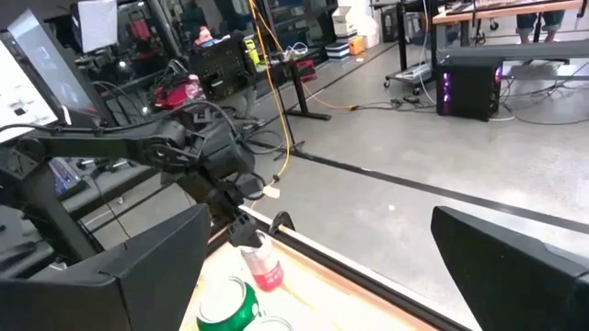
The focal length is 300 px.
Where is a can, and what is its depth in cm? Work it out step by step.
Location: (227, 312)
Edges: (199, 303), (258, 303)
Size in the image = 258 − 199 = 59 px
Real size ≈ 6.0 cm
Depth = focal length × real size ÷ size in the image = 300 × 6.0 ÷ 59 = 30.5 cm
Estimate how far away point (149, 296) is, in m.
0.07
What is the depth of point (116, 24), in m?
2.71
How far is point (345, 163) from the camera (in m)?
2.55
